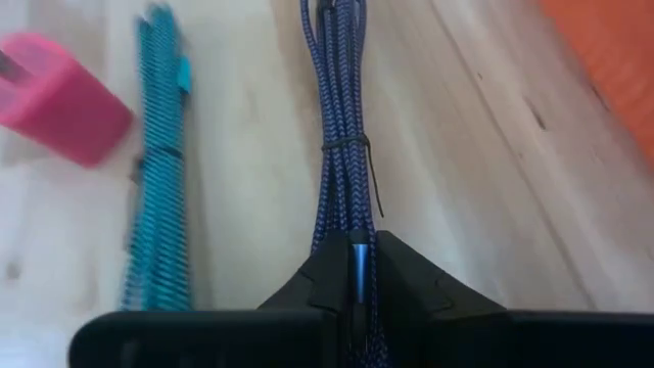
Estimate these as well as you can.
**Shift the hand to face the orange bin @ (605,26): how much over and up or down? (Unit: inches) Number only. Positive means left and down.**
(-3.5, -2.7)

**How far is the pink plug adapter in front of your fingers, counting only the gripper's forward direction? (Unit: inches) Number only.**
0.9

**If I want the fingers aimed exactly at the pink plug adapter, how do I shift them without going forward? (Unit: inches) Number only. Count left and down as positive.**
(+4.1, -1.6)

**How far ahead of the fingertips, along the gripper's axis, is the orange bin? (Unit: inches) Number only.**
1.4

